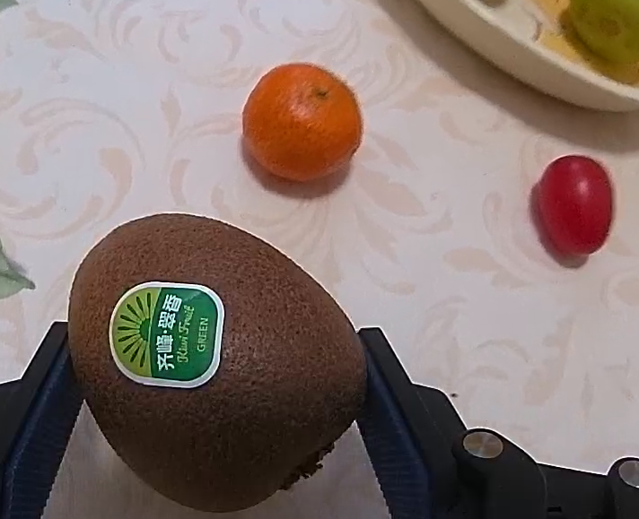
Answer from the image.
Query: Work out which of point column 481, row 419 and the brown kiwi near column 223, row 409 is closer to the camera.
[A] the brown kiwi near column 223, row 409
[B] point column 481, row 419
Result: A
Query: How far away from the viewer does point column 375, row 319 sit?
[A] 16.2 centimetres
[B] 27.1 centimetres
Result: A
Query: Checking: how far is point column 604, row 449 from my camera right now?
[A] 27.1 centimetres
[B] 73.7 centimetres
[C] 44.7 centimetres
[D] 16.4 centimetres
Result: D
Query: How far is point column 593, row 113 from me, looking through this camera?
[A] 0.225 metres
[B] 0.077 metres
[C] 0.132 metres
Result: A
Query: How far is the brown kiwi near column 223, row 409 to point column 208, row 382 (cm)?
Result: 0.5 centimetres
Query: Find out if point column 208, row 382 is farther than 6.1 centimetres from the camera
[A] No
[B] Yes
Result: B
